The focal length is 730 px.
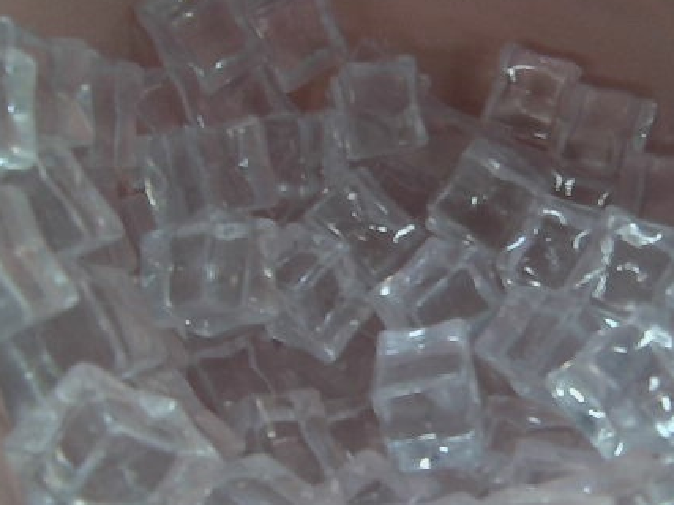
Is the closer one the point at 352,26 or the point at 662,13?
the point at 662,13

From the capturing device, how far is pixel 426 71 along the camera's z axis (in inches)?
9.02

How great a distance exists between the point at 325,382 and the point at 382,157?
0.219 ft

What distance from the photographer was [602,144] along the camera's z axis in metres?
0.209

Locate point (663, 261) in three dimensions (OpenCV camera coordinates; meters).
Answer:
(0.082, 0.002, 0.179)

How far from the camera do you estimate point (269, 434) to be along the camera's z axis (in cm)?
18.4

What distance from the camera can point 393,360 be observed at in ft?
0.579

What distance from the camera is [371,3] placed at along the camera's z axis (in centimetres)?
21.9

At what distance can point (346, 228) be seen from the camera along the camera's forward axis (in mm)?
205

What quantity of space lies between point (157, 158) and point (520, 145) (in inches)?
4.10

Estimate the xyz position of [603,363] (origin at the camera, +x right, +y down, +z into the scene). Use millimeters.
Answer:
(60, 25, 162)

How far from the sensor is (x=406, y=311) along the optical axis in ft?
0.632

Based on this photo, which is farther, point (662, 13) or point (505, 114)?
point (505, 114)

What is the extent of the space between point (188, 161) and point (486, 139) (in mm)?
87

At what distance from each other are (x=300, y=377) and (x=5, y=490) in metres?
0.090

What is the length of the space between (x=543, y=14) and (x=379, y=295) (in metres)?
0.097

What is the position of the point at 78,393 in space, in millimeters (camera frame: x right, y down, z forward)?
(-41, 23, 121)

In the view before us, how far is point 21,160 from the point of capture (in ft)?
0.467

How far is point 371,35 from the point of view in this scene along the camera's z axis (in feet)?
0.734

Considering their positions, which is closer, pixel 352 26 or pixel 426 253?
pixel 426 253

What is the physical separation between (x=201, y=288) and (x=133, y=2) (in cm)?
7.6
